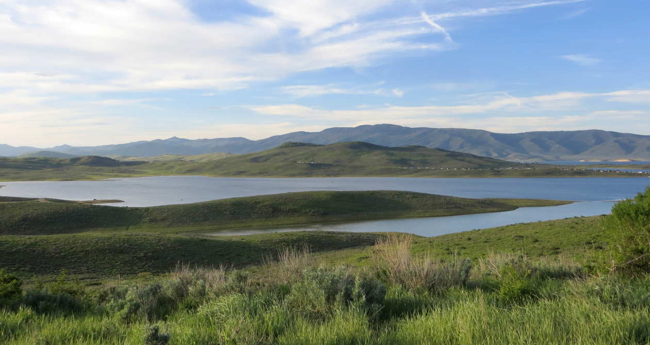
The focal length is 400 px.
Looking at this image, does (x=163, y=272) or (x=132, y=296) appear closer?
(x=132, y=296)

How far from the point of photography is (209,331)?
5094mm

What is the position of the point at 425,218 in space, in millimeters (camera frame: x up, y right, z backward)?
(-6916, 15199, -60375)

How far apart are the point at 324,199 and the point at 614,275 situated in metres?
57.3

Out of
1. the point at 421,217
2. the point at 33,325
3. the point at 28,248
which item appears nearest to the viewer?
the point at 33,325

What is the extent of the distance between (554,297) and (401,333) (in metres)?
3.43

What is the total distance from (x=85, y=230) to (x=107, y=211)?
545 centimetres

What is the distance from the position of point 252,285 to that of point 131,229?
44.6m

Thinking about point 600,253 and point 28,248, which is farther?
point 28,248

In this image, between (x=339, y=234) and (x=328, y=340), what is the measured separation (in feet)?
119

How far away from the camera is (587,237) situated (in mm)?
25250

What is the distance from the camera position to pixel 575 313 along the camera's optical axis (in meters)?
5.18

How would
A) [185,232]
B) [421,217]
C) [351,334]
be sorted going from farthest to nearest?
[421,217] → [185,232] → [351,334]

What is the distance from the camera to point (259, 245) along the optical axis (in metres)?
34.1

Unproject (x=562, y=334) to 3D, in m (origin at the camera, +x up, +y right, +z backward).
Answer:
(-1.86, 2.71, -4.56)

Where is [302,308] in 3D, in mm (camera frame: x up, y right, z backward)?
(-2147, -355, -6297)

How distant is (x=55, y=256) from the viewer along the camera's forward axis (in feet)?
87.8

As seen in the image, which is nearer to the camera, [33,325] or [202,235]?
[33,325]

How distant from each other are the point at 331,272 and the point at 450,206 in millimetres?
63244

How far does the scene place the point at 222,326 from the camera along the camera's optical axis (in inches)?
210

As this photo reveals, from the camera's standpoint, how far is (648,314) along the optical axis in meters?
5.14

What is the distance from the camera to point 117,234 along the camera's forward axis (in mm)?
33156

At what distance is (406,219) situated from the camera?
59.3 m
